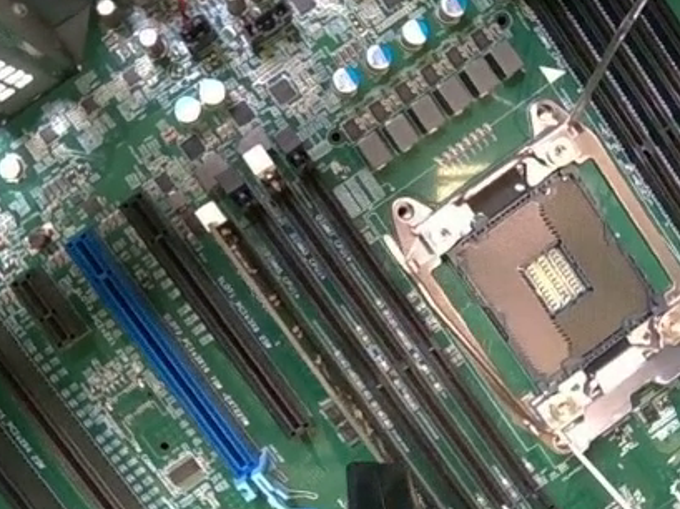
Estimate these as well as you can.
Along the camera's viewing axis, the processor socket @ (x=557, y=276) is 0.22 m out.
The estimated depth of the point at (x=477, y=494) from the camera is 0.22 m.
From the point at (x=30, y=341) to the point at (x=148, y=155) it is 0.07 m.
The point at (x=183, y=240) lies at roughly 0.21 m from the camera.
